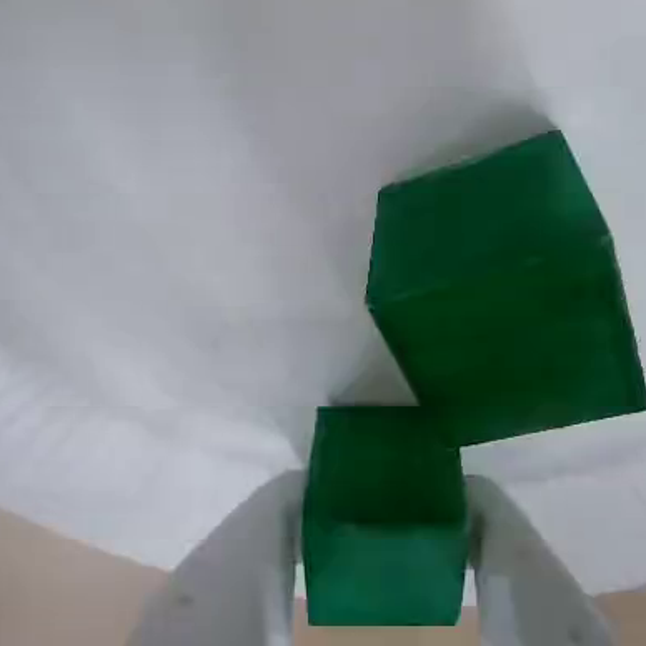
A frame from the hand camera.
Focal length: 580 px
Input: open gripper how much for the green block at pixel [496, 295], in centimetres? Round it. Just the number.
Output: 3
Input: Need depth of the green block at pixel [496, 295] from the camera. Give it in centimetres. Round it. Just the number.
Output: 6
